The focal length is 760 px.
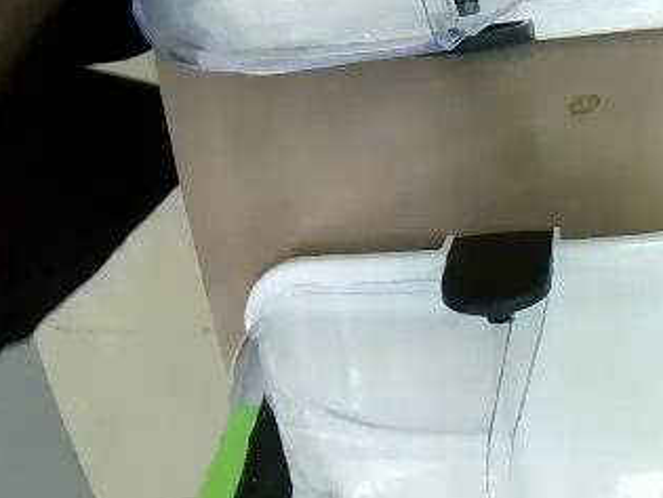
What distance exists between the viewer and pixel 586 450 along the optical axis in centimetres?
43.9

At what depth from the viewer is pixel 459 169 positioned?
40.1cm

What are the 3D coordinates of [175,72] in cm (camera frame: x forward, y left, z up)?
(43.1, 9.3, 10.1)

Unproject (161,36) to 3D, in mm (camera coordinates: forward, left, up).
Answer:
(392, 94, 111)

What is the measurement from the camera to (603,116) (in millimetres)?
367

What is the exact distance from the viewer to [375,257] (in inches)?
16.33

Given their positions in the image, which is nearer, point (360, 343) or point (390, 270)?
point (390, 270)

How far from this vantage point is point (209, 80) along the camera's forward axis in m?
0.427

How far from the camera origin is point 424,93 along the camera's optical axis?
0.392 m

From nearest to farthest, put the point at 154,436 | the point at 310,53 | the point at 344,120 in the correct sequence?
the point at 310,53
the point at 344,120
the point at 154,436

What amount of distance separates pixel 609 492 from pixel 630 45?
27.9 centimetres

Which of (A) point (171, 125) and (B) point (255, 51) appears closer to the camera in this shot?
(B) point (255, 51)

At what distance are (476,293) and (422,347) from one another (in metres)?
0.099

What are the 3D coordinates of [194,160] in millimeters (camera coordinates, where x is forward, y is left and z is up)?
(450, 82, 51)

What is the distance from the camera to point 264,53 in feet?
1.268

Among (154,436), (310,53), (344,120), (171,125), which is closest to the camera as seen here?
(310,53)

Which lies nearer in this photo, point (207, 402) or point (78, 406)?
point (207, 402)

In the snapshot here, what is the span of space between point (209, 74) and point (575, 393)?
0.281 meters

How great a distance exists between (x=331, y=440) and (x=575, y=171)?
9.29 inches

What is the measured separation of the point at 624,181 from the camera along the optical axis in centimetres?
37.6

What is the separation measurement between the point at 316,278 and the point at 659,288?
0.621ft

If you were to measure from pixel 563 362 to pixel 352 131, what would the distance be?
17.8 cm

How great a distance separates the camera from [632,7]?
1.039ft
